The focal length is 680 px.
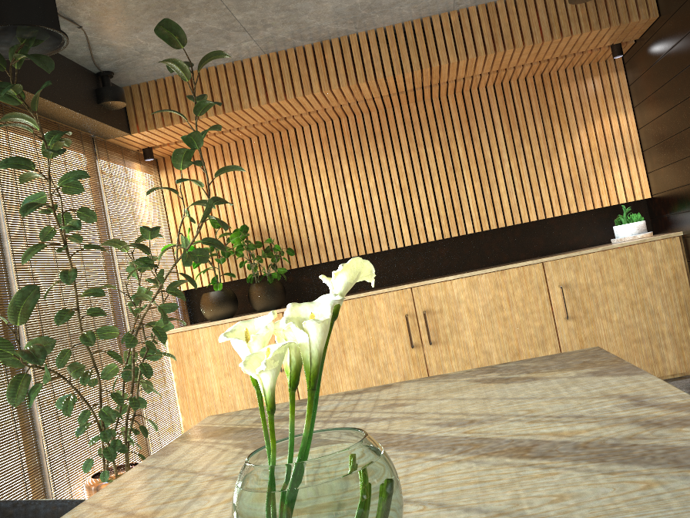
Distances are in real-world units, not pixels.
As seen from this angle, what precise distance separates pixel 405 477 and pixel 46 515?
152 centimetres

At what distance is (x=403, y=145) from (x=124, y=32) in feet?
9.79

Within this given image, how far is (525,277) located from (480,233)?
98 cm

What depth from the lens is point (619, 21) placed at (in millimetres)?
5628

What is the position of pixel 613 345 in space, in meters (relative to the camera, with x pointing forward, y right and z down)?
(6.09, 2.42, 0.78)

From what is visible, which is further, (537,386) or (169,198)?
(169,198)

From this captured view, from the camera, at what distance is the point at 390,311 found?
636cm

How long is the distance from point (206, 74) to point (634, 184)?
422 centimetres

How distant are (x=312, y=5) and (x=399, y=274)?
301 cm

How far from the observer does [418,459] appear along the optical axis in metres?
1.83

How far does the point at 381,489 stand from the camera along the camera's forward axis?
110 cm

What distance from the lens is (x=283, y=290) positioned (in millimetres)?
6767

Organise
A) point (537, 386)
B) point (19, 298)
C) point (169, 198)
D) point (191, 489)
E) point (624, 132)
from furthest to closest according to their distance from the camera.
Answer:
point (169, 198) > point (624, 132) > point (19, 298) > point (537, 386) > point (191, 489)

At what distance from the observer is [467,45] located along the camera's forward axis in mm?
5742

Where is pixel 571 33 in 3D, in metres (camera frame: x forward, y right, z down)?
(5.70, 1.91, -1.90)

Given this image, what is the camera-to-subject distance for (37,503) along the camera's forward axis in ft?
8.25

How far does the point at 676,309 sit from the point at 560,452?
5018 mm

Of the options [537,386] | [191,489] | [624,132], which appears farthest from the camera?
[624,132]

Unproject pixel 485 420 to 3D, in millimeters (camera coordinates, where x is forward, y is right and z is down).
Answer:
(2094, 432, 496)

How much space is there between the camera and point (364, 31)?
586 centimetres

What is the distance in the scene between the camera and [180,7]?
15.5ft

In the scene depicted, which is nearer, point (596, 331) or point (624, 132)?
point (596, 331)

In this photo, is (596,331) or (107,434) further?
(596,331)
